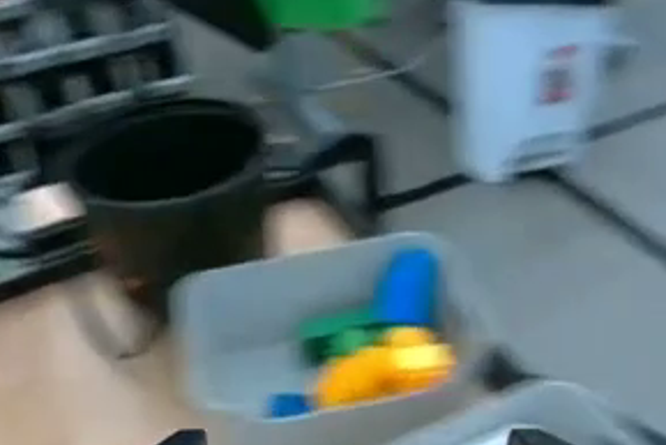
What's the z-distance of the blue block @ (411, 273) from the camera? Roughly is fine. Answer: The depth is 54 cm.
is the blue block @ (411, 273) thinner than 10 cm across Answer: yes
